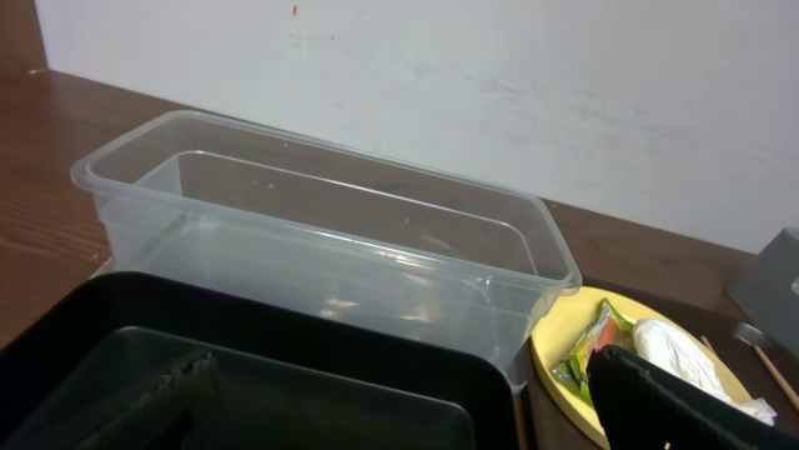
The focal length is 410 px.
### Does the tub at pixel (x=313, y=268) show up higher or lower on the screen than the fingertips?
Higher

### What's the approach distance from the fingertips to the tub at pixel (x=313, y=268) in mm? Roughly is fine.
147 mm

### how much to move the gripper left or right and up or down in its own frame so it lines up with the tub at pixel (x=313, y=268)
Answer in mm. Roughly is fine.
55 mm left, 64 mm down

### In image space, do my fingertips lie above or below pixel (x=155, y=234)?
Below

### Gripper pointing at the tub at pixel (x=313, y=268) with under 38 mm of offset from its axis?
No

